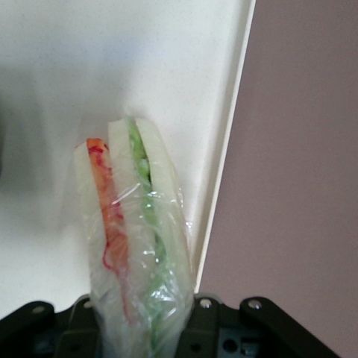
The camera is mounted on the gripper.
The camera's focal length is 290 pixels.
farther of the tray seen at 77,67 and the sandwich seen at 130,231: tray
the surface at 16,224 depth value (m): 0.174
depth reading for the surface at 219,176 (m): 0.205
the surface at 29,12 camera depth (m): 0.164
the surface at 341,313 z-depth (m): 0.256
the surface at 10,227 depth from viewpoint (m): 0.174
